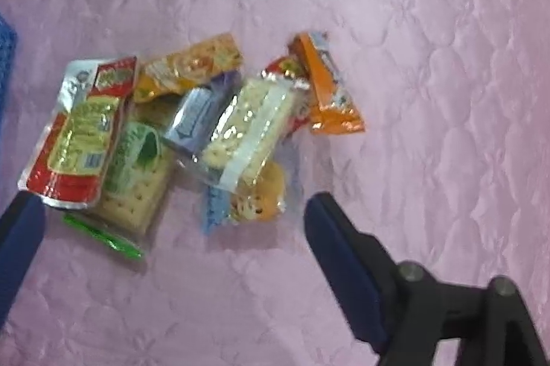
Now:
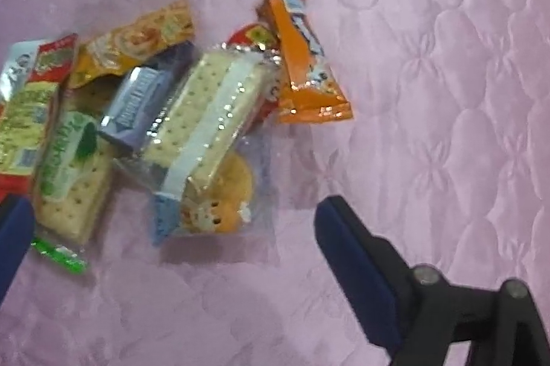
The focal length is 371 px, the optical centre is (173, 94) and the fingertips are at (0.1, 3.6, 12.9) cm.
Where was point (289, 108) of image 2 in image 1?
[317, 123]
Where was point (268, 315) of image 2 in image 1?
[295, 296]
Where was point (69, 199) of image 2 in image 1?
[131, 196]
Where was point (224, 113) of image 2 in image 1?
[265, 127]
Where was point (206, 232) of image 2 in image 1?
[250, 220]
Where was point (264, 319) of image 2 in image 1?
[291, 299]
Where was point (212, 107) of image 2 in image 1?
[255, 121]
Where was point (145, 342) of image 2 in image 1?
[189, 321]
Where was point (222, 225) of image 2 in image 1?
[263, 215]
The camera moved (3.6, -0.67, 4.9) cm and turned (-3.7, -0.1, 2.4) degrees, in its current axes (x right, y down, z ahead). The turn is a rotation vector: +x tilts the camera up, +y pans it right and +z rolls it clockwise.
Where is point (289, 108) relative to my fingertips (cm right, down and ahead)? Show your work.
Same point in image 1: (317, 123)
Lens distortion: too large to triangulate
Depth by eye ≈ 17.2 cm
Right of the camera ≈ 5.6 cm
Down from the camera ≈ 0.7 cm
From the fingertips = (right, down, depth) − fingertips = (5.6, 0.7, 17.2) − (0.1, 3.6, 12.9) = (5.5, -2.9, 4.3) cm
Would the fingertips close on that exact spot? no
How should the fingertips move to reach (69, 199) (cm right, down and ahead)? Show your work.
Same point in image 1: (131, 196)
Lens distortion: too large to triangulate
Depth by eye ≈ 21.3 cm
Right of the camera ≈ -6.4 cm
Down from the camera ≈ 6.4 cm
From the fingertips = (right, down, depth) − fingertips = (-6.4, 6.4, 21.3) − (0.1, 3.6, 12.9) = (-6.5, 2.8, 8.4) cm
Would the fingertips close on that exact spot? no
